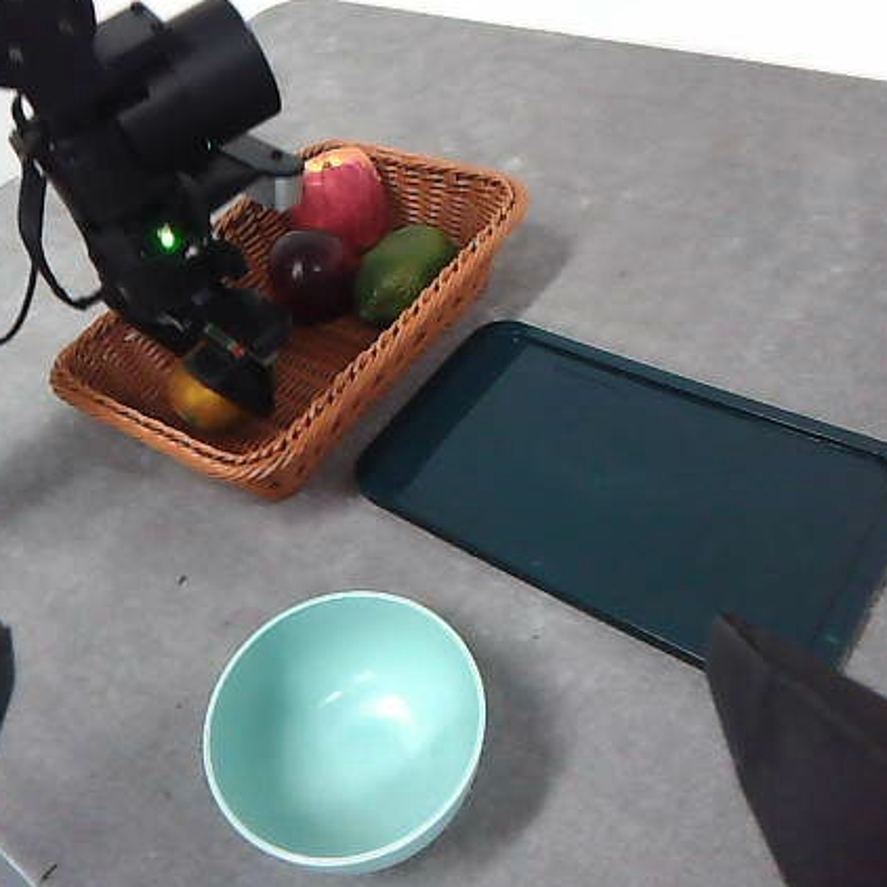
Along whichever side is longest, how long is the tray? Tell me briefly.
around 27.0 cm
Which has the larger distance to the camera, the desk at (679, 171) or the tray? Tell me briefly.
The desk is the more distant one.
